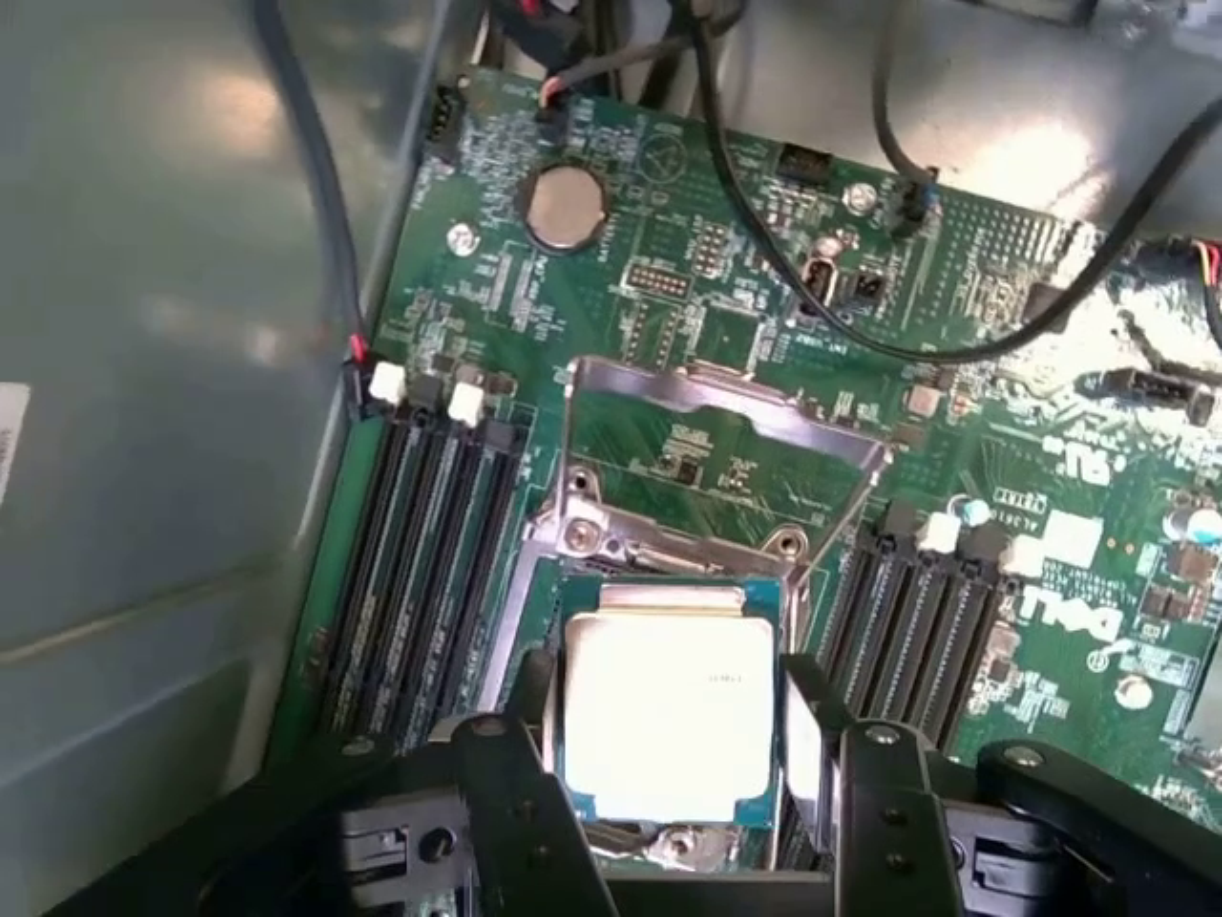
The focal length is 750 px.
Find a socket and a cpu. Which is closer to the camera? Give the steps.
Socket: at (669, 558), depth ≈ 18.9 cm
Cpu: at (669, 703), depth ≈ 13.9 cm
Comparison: 13.9 < 18.9
Closer: cpu
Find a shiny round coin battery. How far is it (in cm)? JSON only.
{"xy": [564, 205], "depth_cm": 19.0}
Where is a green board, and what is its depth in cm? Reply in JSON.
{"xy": [631, 285], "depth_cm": 19.4}
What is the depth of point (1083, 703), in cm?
19.0
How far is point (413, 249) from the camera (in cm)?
19.9
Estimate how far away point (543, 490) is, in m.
0.20
